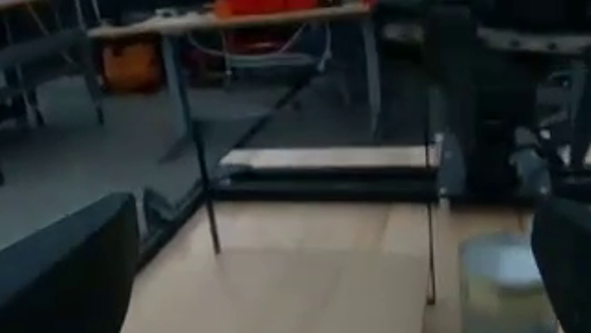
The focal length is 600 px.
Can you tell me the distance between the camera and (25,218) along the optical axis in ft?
10.53

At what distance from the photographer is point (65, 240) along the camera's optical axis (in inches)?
3.30

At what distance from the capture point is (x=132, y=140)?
4211 millimetres

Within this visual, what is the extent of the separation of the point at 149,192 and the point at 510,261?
50.9cm

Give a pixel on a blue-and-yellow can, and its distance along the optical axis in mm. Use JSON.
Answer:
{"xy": [512, 324], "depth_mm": 398}

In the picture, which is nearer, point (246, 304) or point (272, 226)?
point (246, 304)

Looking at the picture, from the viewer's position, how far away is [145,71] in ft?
16.89

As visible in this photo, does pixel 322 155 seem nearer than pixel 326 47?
Yes

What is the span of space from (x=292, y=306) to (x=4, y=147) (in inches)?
178.29

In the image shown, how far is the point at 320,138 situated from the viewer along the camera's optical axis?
3324 millimetres

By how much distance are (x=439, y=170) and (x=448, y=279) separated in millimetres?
223

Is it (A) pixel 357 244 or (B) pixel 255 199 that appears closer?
(A) pixel 357 244

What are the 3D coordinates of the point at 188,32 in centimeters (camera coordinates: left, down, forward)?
(67.6, -85.0, 376.1)

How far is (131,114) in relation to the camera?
4901 mm

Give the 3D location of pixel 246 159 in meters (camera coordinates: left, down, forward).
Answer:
(0.075, -0.013, 0.921)

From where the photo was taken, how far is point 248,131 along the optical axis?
360.7 centimetres

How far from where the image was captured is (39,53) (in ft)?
13.96

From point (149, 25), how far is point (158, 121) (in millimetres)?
1106
